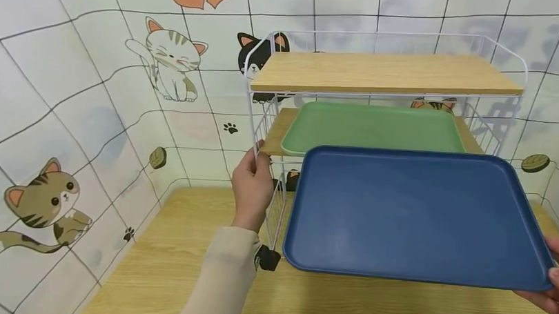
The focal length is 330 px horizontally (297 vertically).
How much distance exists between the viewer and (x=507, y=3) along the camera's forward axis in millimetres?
523

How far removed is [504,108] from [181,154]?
2.570 feet

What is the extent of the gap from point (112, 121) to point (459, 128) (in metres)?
0.66

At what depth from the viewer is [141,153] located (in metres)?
0.79

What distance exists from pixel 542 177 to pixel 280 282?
0.68 metres

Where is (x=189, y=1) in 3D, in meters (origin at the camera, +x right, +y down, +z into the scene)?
(-0.155, -0.301, 0.604)

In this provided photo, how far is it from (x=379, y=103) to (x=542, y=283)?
471 millimetres

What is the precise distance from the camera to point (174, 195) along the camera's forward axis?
922 mm

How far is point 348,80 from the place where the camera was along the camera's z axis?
481mm

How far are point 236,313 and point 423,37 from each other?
584 millimetres

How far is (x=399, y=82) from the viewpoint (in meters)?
0.46

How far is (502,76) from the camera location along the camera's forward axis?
18.15 inches

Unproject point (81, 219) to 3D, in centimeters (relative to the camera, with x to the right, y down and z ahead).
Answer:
(-34.2, 12.1, 64.5)

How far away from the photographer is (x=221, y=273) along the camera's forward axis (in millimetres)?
430

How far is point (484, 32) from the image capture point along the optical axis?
0.56 metres

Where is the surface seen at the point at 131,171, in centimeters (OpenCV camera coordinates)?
(-31.0, 3.5, 76.6)

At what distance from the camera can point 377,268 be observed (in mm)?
355
